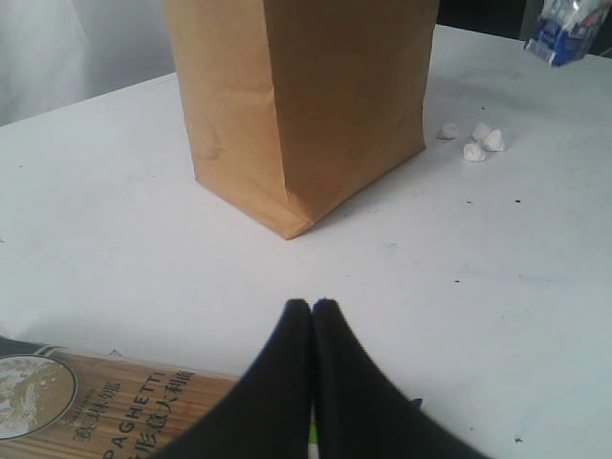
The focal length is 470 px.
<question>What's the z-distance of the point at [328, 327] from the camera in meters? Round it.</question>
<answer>0.10</answer>
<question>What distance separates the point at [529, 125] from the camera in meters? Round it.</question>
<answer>0.55</answer>
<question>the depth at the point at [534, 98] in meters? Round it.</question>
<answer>0.61</answer>
